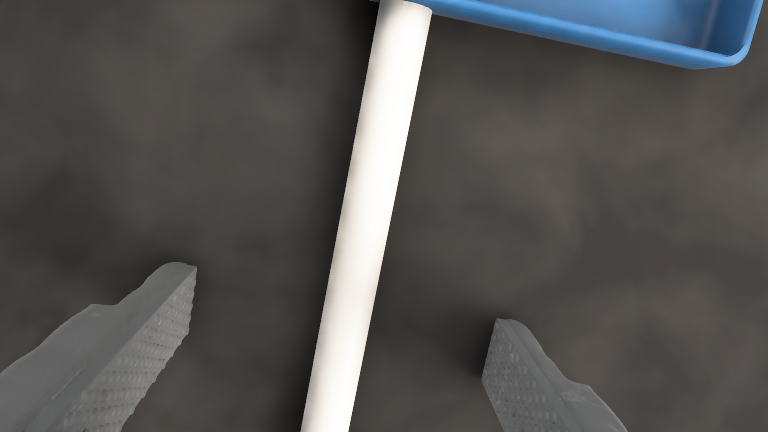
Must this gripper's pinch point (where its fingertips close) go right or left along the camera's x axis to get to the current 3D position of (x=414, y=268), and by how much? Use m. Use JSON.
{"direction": "right", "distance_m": 0.024}

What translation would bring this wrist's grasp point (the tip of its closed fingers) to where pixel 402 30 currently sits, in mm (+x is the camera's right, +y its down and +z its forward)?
(19, -91, -31)

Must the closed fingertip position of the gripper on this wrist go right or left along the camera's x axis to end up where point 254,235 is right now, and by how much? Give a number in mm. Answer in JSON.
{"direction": "left", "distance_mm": 29}

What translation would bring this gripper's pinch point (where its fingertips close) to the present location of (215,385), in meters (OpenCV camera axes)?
(-0.045, 0.021, 0.003)

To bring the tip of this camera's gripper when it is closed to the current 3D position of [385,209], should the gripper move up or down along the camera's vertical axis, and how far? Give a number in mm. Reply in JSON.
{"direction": "up", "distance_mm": 39}

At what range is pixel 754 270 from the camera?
0.690 feet

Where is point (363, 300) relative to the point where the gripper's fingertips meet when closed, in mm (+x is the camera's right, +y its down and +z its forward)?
(7, -11, -16)

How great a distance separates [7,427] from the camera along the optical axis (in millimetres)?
97

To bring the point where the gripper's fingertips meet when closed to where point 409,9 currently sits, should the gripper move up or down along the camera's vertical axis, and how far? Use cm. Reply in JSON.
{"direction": "up", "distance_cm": 9.7}

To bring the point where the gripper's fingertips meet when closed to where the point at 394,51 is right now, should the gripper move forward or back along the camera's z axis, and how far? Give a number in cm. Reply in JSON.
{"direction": "back", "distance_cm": 3.0}

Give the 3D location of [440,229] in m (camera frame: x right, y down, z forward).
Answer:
(0.019, 0.005, 0.201)

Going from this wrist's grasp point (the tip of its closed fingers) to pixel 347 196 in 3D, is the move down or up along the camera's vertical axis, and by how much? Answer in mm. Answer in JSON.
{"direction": "up", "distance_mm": 43}

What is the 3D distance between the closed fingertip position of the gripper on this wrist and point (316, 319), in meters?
0.010

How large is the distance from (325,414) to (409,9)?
12.8 centimetres

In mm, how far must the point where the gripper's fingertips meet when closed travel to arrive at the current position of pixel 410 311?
23

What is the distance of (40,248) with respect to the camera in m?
0.195

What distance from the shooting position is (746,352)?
216 millimetres

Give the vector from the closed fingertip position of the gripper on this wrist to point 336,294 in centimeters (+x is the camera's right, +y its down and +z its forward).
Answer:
(-0.1, -1.3, -1.6)
